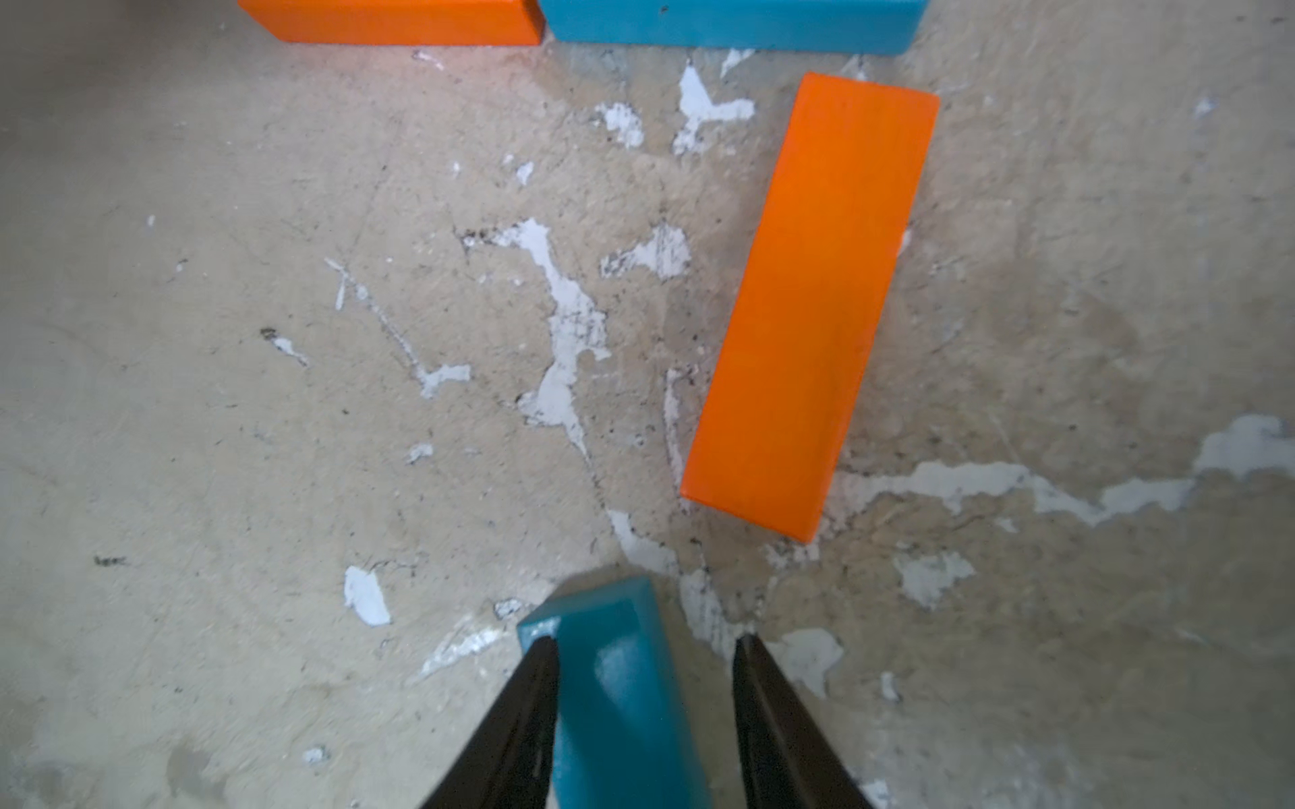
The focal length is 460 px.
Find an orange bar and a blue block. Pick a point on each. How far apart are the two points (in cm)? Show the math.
Orange bar: pixel (843, 189), depth: about 9.5 cm
Blue block: pixel (852, 26), depth: about 10.2 cm
Offset across the image: about 3.8 cm
Depth offset = 10.2 - 9.5 = 0.7 cm
Straight-line distance = sqrt(offset across the image^2 + depth offset^2) = sqrt(3.8^2 + 0.7^2) = 3.9 cm
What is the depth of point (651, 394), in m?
0.11
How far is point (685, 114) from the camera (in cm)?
11.7
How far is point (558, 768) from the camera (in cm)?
9.2
